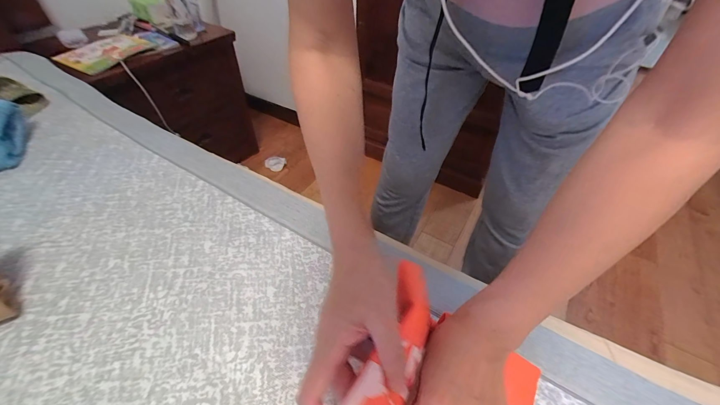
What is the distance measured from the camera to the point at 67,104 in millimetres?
704

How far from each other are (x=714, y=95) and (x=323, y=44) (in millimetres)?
296

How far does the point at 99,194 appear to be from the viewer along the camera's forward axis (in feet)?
1.68

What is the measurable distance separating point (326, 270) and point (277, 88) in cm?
120.3

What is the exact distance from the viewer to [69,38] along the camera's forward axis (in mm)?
952

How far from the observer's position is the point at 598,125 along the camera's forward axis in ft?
1.66

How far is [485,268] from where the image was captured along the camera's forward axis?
0.78 m

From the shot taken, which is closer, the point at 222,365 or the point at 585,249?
the point at 585,249

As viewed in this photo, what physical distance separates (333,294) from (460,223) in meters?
1.06

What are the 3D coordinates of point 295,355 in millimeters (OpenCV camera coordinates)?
(-71, 168, 344)

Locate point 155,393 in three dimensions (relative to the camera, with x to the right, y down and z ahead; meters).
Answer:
(-0.205, 0.192, 0.315)

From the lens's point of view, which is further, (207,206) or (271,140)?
(271,140)

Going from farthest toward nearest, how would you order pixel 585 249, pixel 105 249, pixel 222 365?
pixel 105 249 → pixel 222 365 → pixel 585 249

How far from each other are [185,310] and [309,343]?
6.07 inches

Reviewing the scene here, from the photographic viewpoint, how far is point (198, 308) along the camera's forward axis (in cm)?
37.6

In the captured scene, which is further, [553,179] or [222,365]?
[553,179]

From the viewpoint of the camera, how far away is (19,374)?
325mm

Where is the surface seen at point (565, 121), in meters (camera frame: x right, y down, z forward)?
(0.313, -0.124, 0.477)

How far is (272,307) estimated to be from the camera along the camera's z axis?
1.253 feet

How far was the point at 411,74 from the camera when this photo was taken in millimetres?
550

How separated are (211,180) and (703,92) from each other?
586 mm

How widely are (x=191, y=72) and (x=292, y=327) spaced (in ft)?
3.50

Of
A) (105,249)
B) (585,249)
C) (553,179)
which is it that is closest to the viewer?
(585,249)
